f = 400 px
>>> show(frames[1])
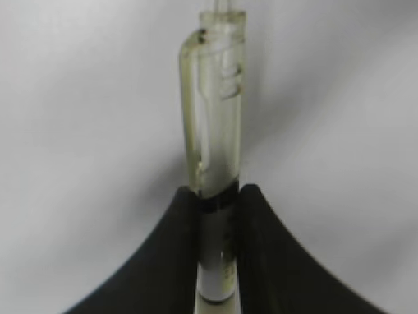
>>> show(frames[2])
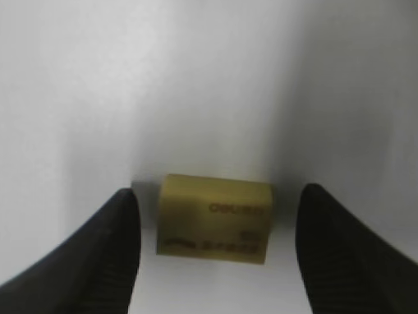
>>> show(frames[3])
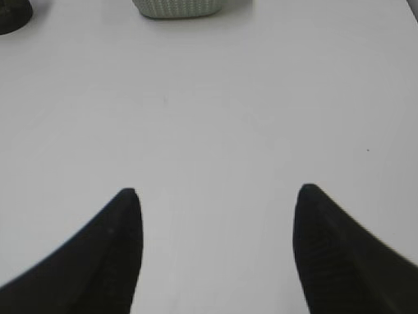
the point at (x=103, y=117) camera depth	0.44 m
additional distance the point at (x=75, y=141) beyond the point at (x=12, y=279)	0.08 m
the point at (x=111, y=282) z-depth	0.09 m
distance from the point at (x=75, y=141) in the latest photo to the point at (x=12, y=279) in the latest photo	0.14 m
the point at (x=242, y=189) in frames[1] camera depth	0.11 m
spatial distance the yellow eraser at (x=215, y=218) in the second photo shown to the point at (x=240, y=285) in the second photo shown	0.03 m
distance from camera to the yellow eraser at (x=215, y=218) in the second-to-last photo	0.11 m
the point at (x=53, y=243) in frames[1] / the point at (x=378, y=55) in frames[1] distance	0.13 m
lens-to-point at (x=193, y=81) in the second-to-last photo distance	0.10 m
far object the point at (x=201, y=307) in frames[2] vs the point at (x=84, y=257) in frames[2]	the point at (x=201, y=307) in frames[2]
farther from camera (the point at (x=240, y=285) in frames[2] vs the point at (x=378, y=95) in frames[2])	the point at (x=240, y=285) in frames[2]
